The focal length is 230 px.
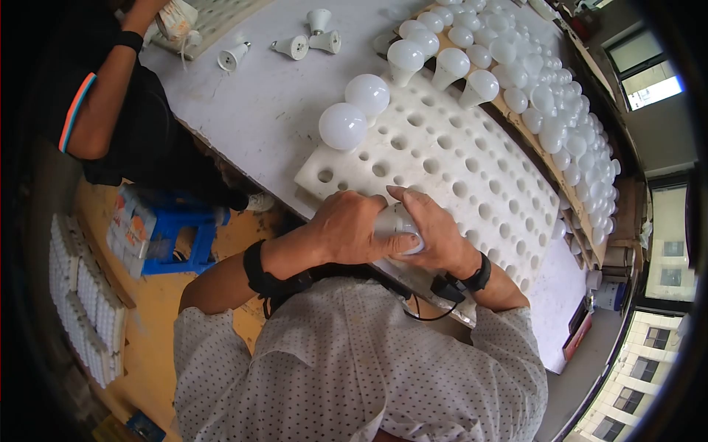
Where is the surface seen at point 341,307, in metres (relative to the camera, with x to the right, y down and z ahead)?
(-0.025, 0.132, 0.314)

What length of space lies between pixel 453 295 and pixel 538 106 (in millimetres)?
478

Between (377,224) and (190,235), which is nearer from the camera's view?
(377,224)

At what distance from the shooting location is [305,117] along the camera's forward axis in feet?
1.384

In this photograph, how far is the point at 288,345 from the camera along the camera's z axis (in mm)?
203

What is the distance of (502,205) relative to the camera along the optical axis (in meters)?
0.401

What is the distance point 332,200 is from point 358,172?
106mm

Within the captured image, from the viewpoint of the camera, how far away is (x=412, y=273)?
42.2cm

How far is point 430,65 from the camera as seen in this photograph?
1.308ft

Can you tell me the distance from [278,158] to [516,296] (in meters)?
0.508

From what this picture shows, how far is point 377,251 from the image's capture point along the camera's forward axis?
236 millimetres

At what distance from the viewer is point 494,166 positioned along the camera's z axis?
1.325ft

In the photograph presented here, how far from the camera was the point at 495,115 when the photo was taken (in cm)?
42.4

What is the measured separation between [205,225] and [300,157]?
74.2 centimetres

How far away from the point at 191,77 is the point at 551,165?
953 millimetres

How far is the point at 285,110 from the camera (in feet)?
1.368

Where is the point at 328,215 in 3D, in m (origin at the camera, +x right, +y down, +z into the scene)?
(-0.034, -0.002, 0.253)

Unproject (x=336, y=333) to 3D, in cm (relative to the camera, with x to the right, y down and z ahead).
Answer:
(-2.6, 13.9, 24.5)

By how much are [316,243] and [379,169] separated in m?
0.212
